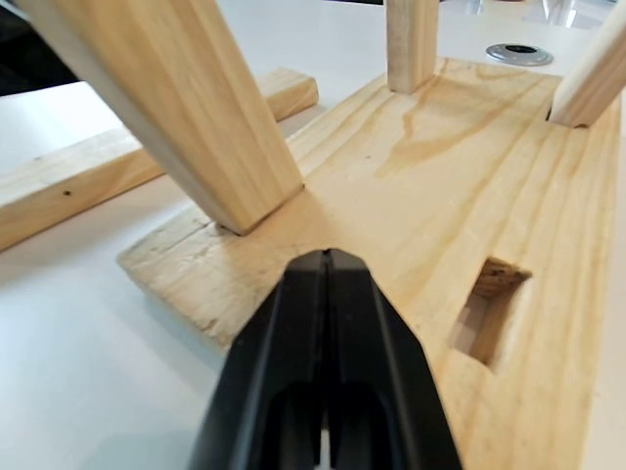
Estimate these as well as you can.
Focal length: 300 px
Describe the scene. A light wooden board lies on a white table with three wooden legs standing in it and one rectangular hole left empty. Another piece of wood lies on the table to the left, and a black gripper reaches in from the bottom of the view. A round metal fitting with a dark centre is visible on the table behind the board.
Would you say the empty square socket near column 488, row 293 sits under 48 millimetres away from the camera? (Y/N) N.
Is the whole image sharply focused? No, the image looks somewhat soft, especially towards the edges and background.
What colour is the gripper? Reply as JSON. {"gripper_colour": "black"}
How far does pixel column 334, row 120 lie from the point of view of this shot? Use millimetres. 169 millimetres.
